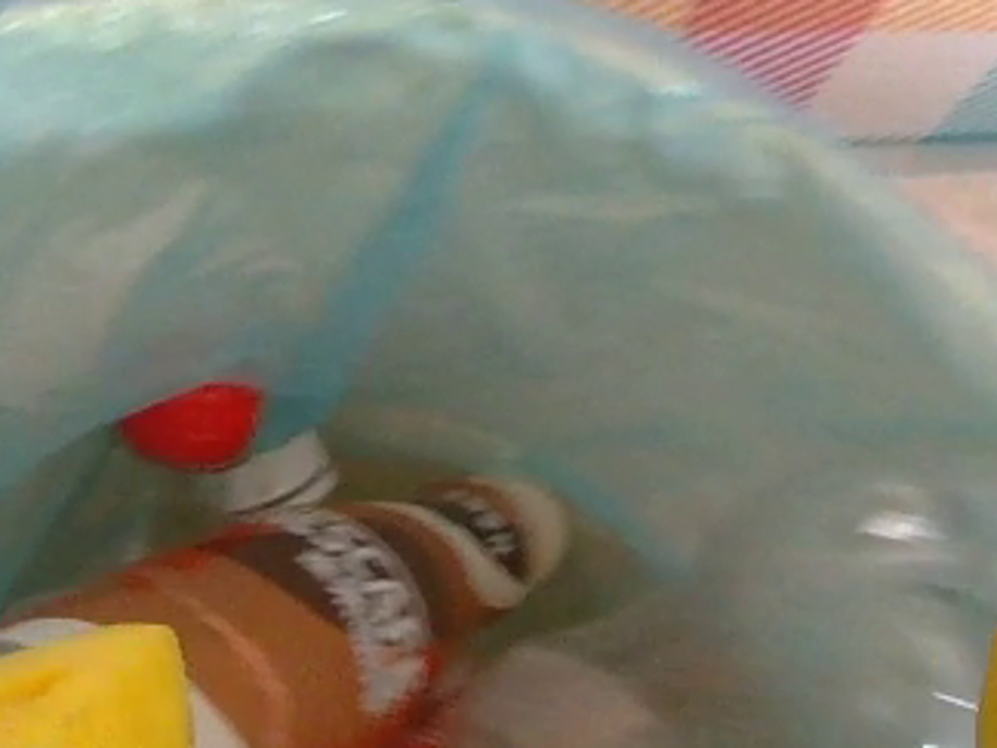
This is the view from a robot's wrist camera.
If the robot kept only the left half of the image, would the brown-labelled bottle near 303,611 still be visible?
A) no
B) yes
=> B
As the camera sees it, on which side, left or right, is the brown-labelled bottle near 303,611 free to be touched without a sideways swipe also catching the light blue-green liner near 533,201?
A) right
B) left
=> B
